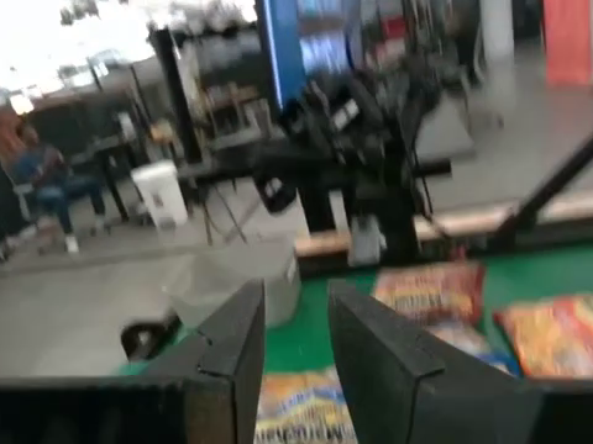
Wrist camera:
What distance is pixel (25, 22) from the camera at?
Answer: It's about 13.8 ft away.
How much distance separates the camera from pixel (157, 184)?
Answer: Around 12.7 ft.
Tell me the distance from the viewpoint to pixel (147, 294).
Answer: 9.2 ft from the camera.
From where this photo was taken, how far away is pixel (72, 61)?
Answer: Somewhere near 14.6 ft.
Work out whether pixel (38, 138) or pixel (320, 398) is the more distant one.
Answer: Pixel (38, 138) is the more distant one.
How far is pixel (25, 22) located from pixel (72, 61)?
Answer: It comes to 1.9 ft.
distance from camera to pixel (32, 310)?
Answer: The depth is 9.7 ft.
